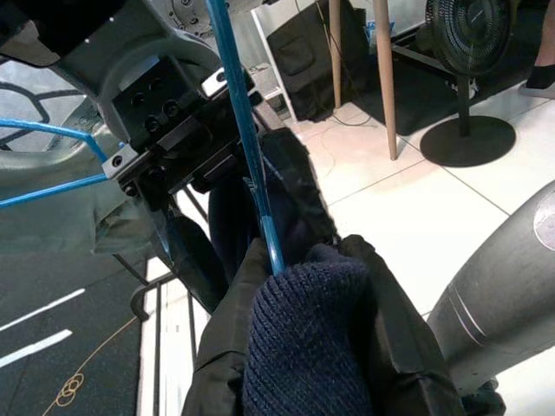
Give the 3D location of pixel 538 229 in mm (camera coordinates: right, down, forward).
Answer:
(190, 15, 256)

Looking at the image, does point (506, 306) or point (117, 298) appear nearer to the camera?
point (506, 306)

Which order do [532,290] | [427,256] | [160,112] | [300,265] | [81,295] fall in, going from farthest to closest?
[81,295], [427,256], [532,290], [160,112], [300,265]

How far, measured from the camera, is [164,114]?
5.59 inches

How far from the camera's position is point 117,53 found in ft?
0.485

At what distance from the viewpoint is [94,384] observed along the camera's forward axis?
0.967 metres

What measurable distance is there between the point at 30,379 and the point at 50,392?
0.367 feet

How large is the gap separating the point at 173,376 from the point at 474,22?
131.8 centimetres

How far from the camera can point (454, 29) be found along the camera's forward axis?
3.326 ft

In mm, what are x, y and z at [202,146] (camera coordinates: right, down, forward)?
(-34, -27, 151)

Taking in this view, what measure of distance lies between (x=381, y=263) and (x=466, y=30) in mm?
1204

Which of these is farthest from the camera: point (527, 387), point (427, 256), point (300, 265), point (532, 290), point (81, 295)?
point (81, 295)

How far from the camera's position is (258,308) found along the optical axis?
62 mm

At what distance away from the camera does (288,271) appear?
6.3 centimetres

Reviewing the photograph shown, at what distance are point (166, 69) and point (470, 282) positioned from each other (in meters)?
0.313

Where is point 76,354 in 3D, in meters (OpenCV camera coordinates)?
(-0.623, 0.442, 1.064)

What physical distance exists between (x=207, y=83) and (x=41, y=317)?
1.456 m

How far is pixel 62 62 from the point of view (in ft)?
0.488

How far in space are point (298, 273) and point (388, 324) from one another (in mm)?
20

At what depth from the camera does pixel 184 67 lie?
15.0 centimetres

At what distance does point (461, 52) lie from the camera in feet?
3.405

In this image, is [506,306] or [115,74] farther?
[506,306]

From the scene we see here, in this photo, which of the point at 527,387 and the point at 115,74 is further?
the point at 527,387
